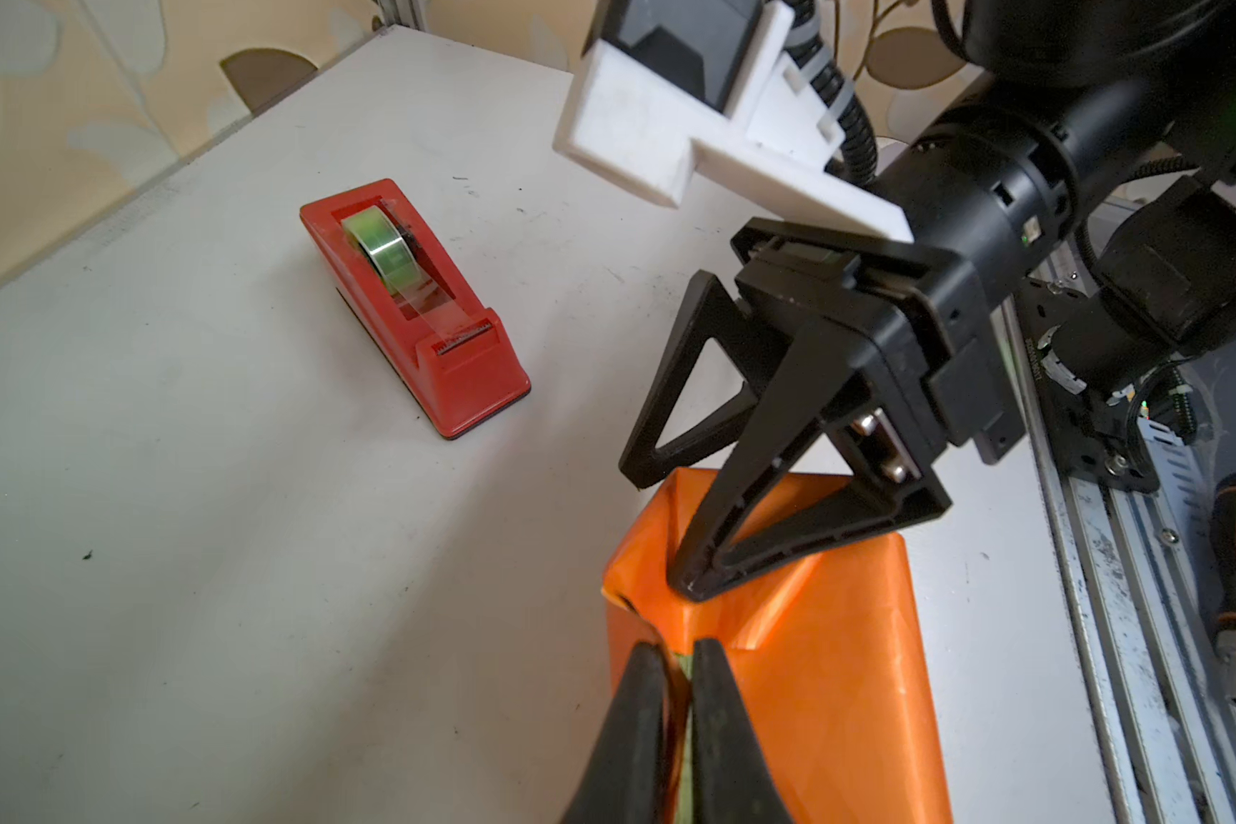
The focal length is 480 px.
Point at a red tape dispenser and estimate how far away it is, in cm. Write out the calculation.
Position in the image: (419, 315)
Edge pixels: (340, 192), (495, 413)
Span in pixels = sqrt((495 - 340)**2 + (413 - 192)**2) = 270 px
Physical span ~ 16.2 cm
Distance from the camera = focal length * physical span / span in pixels = 480 * 16.2 / 270 = 28.8 cm
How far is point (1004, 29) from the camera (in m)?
0.124
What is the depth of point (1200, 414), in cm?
39.3
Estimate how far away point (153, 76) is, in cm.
38.8
